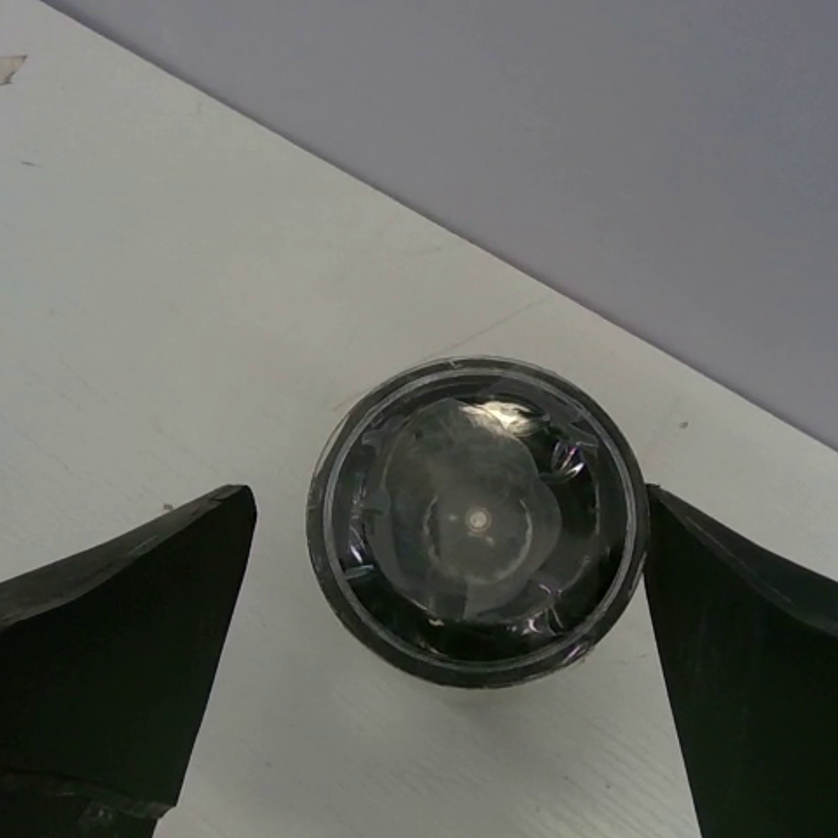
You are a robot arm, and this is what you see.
In a straight line, how far is the grey-lidded shaker @ (472,526) from the fingertips? Roughly is fine.
Answer:
3 centimeters
